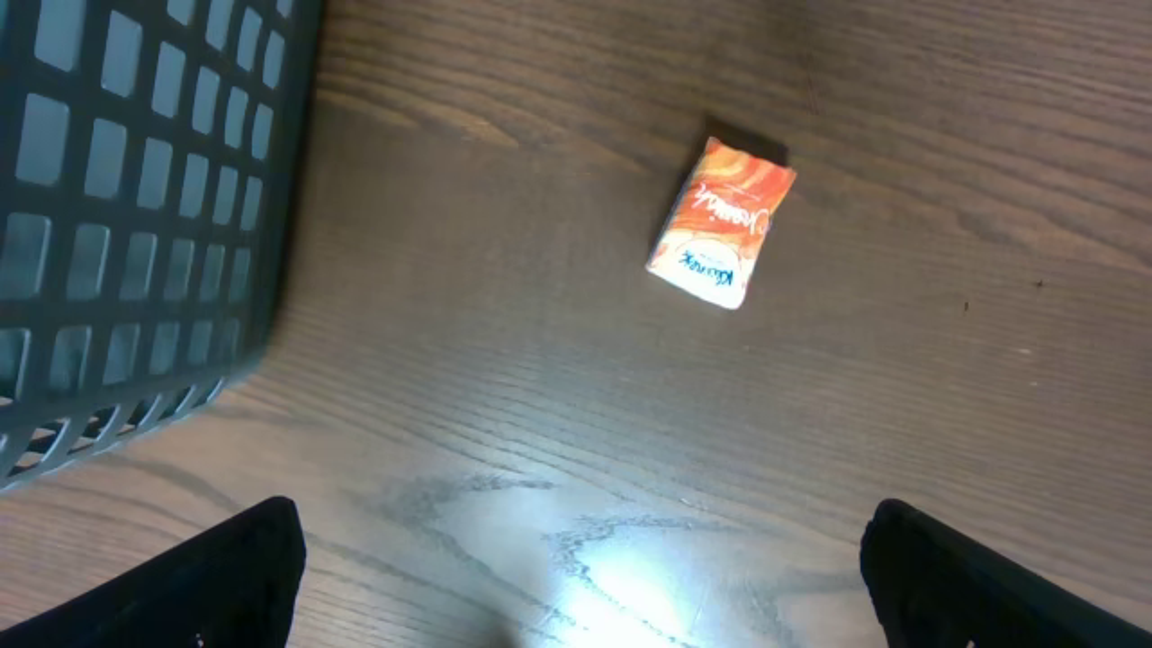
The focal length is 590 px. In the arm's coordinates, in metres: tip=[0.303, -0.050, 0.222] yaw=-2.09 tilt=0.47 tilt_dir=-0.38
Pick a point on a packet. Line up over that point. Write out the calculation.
Packet: pixel (738, 186)
Going straight down, the gripper lands at: (608, 388)
Offset right in the image ≈ 0.063 m
Offset up in the image ≈ 0.103 m
Image right, in the arm's axes = (cos(yaw), sin(yaw)) = (cos(-2.09), sin(-2.09)) = (-0.496, -0.868)
Image up, in the arm's axes = (-sin(yaw), cos(yaw)) = (0.868, -0.496)
Move = offset right · image right + offset up · image up = 0.063 · (-0.496, -0.868) + 0.103 · (0.868, -0.496) = (0.058, -0.106) m
New position = tip + move = (0.303, -0.050) + (0.058, -0.106) = (0.361, -0.156) m
Length of the move = √(0.058² + (-0.106)²) = 0.121 m
Already lined up (within 0.02 m)? 0.121 ≥ 0.02, so no
